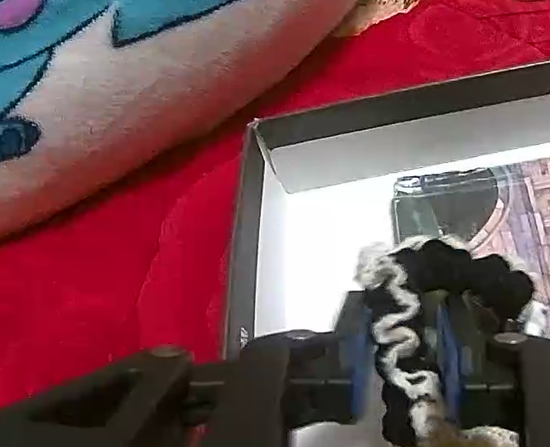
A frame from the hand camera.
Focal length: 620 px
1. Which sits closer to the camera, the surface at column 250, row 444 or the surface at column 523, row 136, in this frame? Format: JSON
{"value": "surface at column 250, row 444"}
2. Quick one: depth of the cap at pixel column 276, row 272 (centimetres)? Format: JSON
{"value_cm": null}
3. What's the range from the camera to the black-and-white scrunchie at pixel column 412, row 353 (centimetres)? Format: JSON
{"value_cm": 13.5}
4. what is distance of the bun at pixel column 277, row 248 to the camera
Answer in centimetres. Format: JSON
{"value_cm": null}
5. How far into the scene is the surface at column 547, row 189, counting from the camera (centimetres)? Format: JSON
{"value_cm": 20.7}
